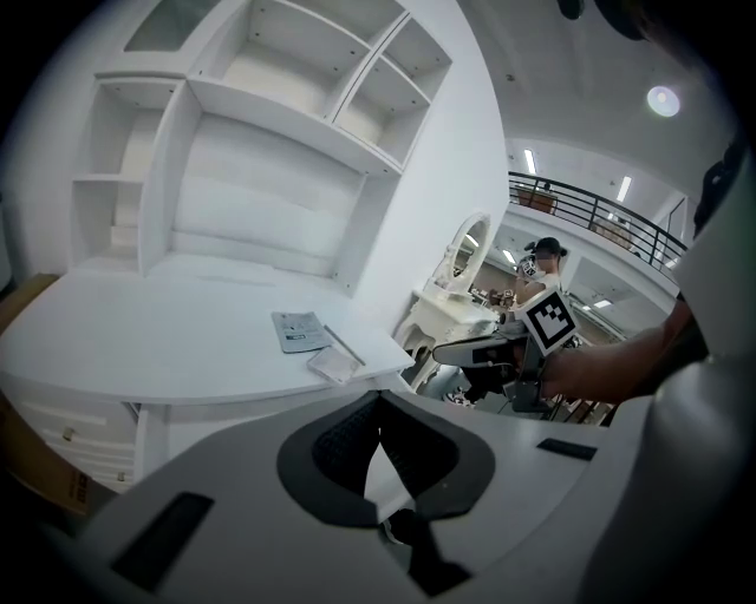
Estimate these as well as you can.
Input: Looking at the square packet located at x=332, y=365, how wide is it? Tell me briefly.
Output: I'd say 8.0 cm.
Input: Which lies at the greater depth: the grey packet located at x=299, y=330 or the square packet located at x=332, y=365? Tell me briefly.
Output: It would be the grey packet.
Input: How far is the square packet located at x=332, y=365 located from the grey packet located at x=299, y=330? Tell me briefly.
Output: Just about 12.6 cm.
